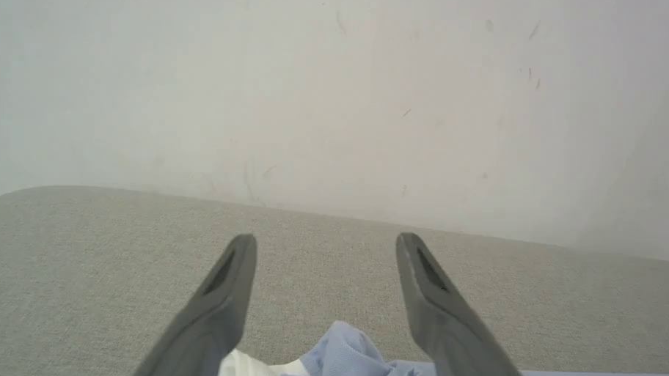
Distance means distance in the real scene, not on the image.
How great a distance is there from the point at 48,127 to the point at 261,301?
53.2cm

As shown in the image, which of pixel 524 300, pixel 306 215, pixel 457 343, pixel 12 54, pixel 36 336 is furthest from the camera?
pixel 12 54

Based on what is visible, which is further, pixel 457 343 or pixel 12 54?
pixel 12 54

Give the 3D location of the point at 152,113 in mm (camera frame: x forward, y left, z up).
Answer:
(568, 284, 117)

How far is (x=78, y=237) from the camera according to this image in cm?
35.4

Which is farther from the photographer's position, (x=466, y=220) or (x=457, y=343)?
(x=466, y=220)

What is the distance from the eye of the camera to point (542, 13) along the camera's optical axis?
1.585 feet

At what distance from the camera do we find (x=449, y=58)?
0.52 metres

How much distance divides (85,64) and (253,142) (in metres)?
0.27

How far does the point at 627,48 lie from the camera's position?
50.1 centimetres

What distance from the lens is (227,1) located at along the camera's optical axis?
0.49m

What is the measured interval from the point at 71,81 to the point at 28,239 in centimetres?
31.1

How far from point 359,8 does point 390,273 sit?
0.35m

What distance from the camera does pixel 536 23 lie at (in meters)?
0.49

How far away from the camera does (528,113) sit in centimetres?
55.2

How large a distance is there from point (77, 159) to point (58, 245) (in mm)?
340

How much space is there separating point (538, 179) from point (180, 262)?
566 mm

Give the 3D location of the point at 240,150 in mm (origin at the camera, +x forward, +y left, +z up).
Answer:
(595, 154, 61)

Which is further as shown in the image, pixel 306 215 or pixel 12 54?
pixel 12 54

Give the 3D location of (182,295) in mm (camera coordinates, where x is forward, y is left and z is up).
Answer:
(293, 124, -88)

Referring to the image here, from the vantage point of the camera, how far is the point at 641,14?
0.48 meters

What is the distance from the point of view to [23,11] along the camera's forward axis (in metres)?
0.50

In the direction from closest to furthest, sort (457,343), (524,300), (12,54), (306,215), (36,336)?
(457,343), (36,336), (524,300), (306,215), (12,54)
